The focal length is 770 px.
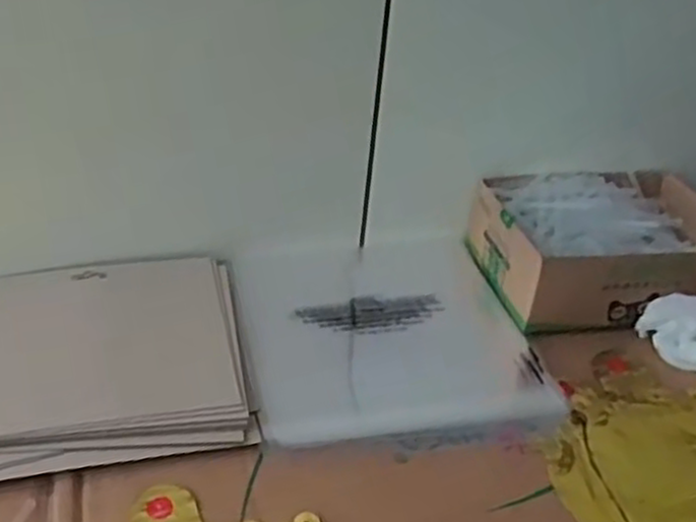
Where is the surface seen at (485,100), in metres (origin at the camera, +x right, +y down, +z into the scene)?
(0.170, -0.201, 0.962)

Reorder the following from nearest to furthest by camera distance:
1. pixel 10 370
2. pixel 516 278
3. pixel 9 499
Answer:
pixel 9 499 → pixel 10 370 → pixel 516 278

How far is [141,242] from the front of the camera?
77.0 cm

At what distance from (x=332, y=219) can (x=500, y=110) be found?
0.327m

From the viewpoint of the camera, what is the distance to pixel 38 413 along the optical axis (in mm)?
553

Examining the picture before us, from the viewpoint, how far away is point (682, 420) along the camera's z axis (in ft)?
1.813

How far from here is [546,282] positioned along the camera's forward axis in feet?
1.918

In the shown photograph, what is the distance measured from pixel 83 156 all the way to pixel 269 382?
0.291 meters

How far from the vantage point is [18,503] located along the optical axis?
45.4 centimetres

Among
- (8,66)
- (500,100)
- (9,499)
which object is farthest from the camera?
(500,100)

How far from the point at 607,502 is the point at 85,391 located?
0.375 m

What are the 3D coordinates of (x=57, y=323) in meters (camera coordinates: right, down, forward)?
(-0.226, 0.049, 0.587)

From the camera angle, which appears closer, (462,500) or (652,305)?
(462,500)

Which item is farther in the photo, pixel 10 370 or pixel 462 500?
pixel 10 370

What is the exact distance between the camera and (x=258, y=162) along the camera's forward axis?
75.7cm

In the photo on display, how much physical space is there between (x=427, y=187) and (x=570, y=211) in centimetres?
41.3

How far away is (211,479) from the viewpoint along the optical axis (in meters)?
0.477

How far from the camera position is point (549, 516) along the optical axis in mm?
482

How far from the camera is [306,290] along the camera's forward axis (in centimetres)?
76.4

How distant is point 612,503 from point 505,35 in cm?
59.5

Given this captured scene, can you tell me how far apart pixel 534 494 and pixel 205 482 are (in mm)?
206

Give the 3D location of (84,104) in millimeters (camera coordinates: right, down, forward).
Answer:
(-259, -155, 738)
